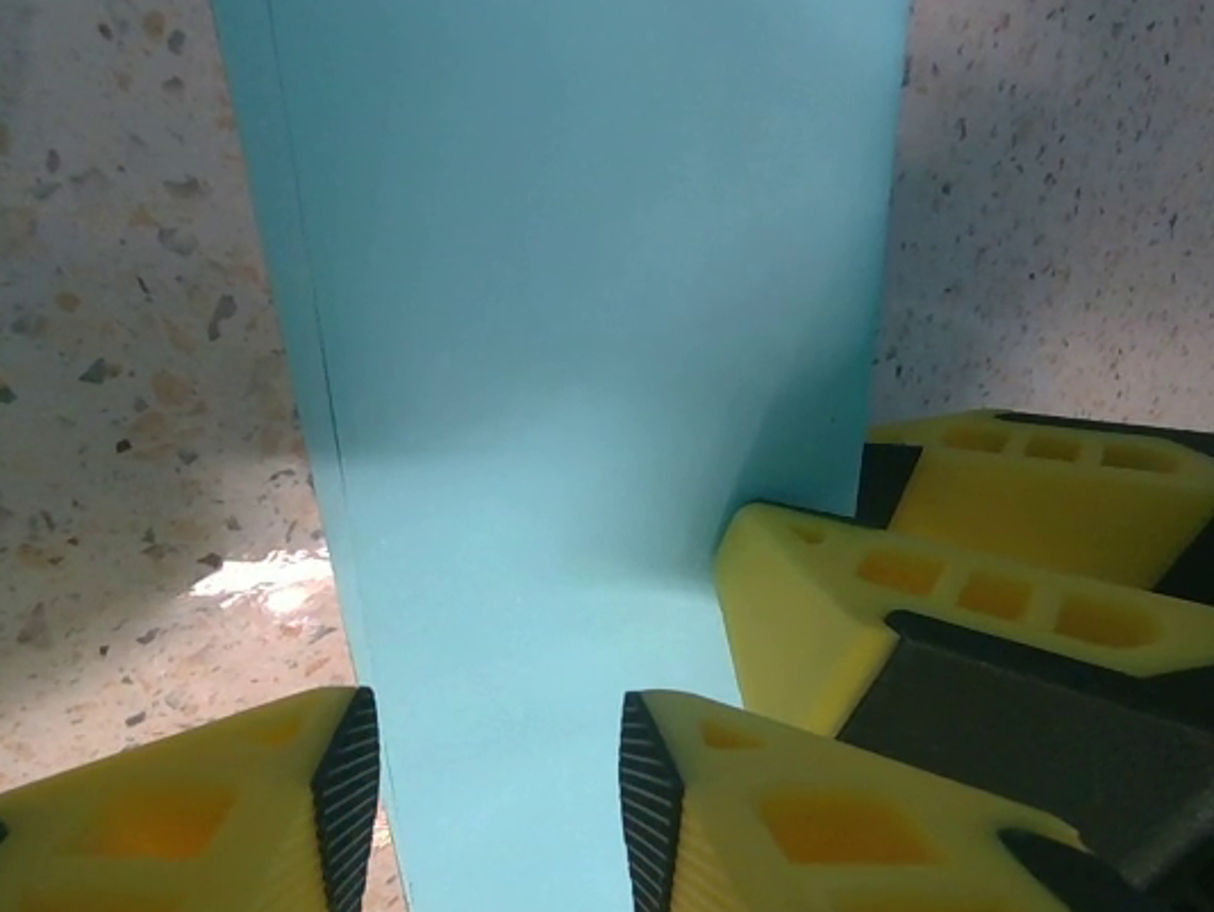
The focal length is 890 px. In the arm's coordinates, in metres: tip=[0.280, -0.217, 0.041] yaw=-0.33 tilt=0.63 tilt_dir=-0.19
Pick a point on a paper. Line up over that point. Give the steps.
Paper: at (569, 162)
Where the gripper would land: (359, 590)
Gap right in the picture ≈ 0.033 m
Gap up in the picture ≈ 0.052 m
Picture right, in the arm's axes = (cos(yaw), sin(yaw)) = (cos(-0.33), sin(-0.33)) = (0.946, -0.324)
Picture up, in the arm's axes = (-sin(yaw), cos(yaw)) = (0.324, 0.946)
Move = gap right × picture right + gap up × picture up = 0.033 × (0.946, -0.324) + 0.052 × (0.324, 0.946) = (0.048, 0.038) m
Target = tip + move = (0.280, -0.217) + (0.048, 0.038) = (0.328, -0.179) m
Distance to move = √(0.048² + 0.038²) = 0.061 m
Lined up already (within 0.02 m)? 0.061 ≥ 0.02, so no
